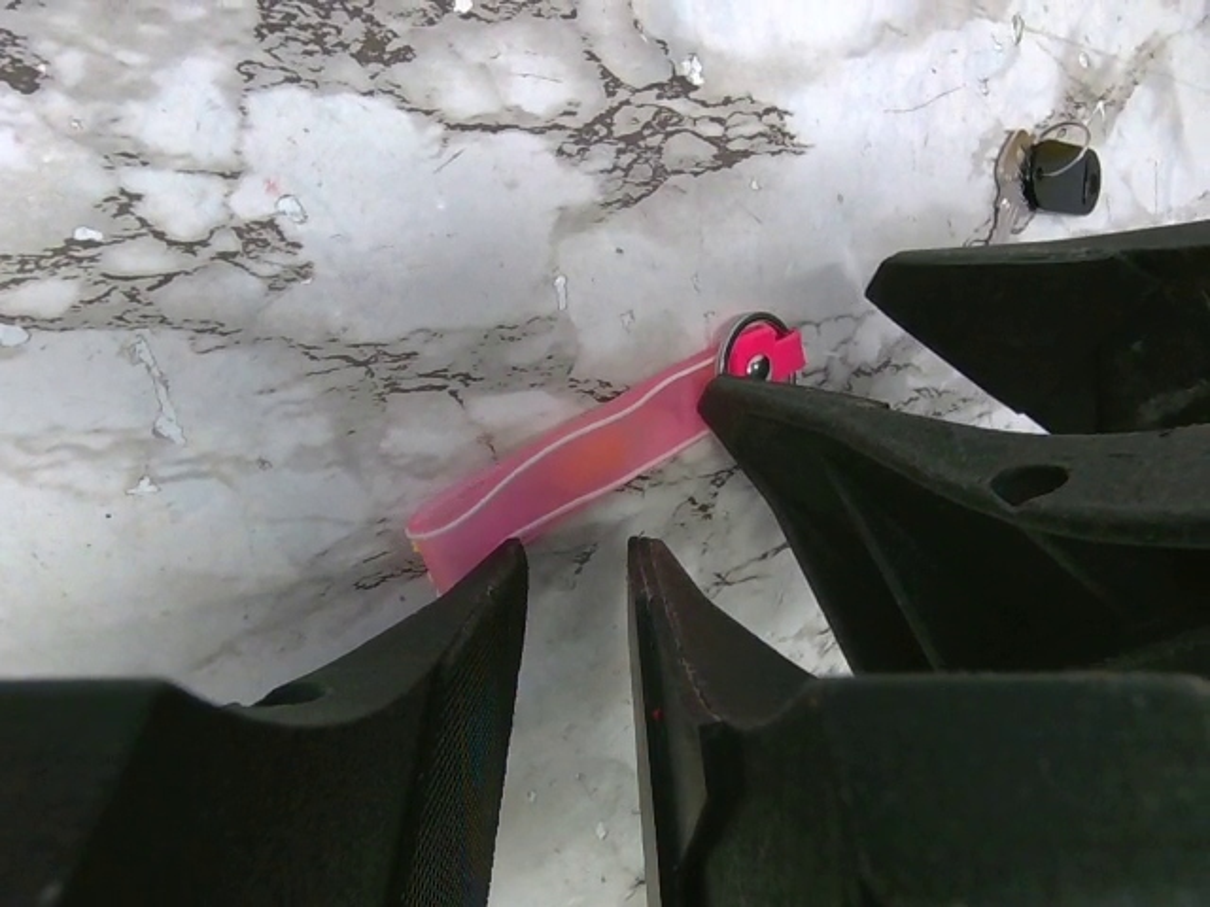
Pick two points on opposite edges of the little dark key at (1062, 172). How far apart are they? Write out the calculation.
Actual span ≈ 2.2 cm
Edge pixels: (1057, 213), (1067, 144)
Apparent span = √((1067 - 1057)² + (213 - 144)²) = 70 px
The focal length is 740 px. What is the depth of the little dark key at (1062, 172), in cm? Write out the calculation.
Distance from the camera = focal length · actual span / apparent span = 740 · 2.2 / 70 = 23.3 cm
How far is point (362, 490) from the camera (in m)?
0.133
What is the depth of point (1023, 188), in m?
0.235
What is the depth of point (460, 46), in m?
0.133
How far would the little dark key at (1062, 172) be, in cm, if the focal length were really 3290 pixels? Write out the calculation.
Distance from the camera = focal length · actual span / apparent span = 3290 · 2.2 / 70 = 103.4 cm
